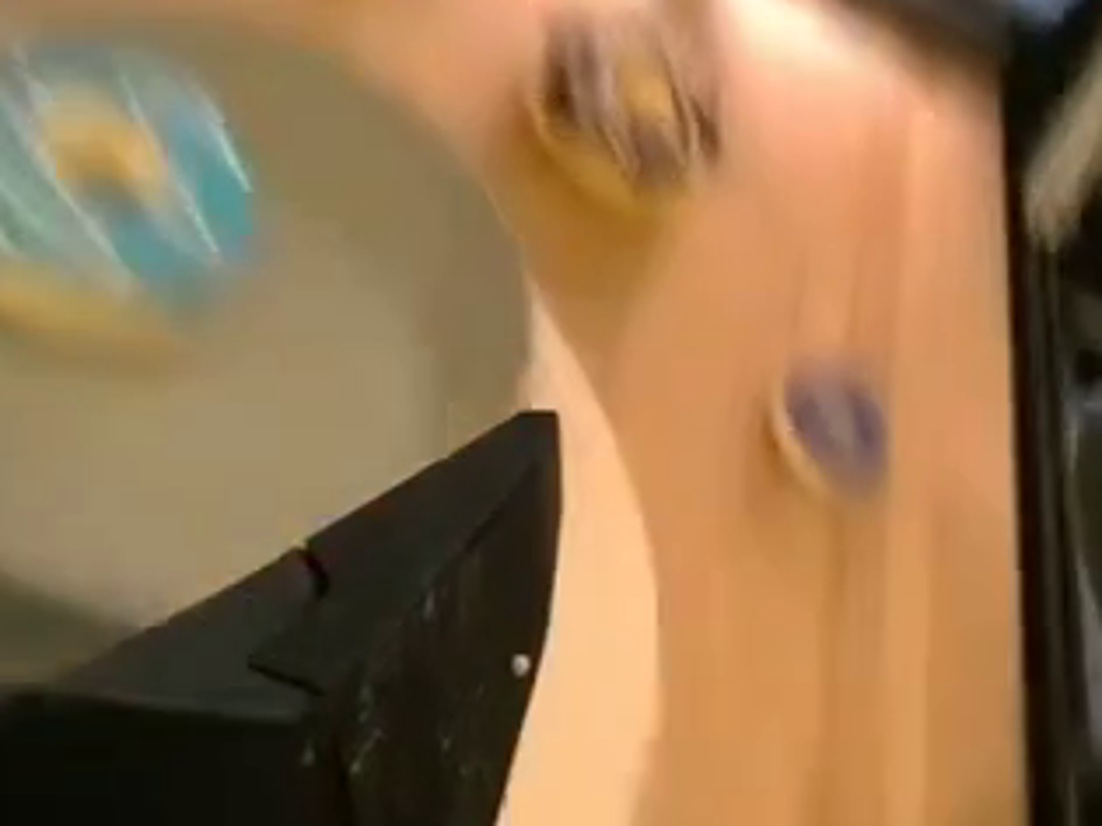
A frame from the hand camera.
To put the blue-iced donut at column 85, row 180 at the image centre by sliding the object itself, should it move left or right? right
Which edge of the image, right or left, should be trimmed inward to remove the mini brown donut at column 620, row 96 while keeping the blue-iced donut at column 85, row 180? right
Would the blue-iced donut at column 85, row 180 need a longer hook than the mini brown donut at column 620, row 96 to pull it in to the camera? no
